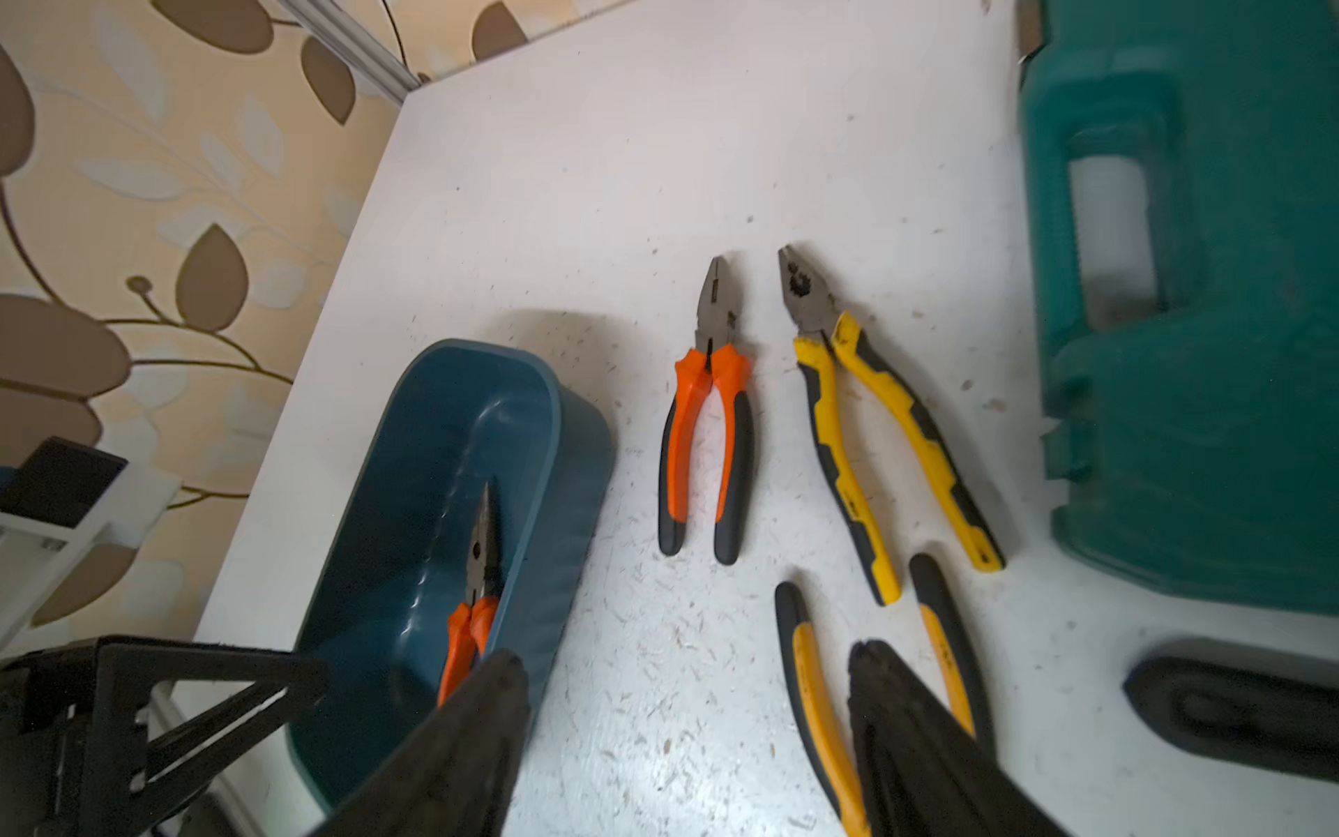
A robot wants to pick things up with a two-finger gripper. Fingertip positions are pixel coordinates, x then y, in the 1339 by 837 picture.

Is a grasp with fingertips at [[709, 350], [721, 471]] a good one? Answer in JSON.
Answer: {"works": false, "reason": "too_narrow"}

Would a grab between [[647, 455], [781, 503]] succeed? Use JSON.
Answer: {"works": false, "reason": "blocked"}

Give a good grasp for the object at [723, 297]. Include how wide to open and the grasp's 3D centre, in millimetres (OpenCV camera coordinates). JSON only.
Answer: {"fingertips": [[661, 416], [774, 405]], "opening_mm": 69, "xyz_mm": [21, 0, 265]}

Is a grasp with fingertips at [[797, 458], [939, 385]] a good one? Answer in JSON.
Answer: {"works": true}

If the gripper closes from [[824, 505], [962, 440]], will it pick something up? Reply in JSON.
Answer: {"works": true}

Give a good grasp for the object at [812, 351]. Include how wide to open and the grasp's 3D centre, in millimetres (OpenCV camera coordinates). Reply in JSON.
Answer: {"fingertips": [[790, 425], [923, 362]], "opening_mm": 67, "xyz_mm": [87, -8, 231]}

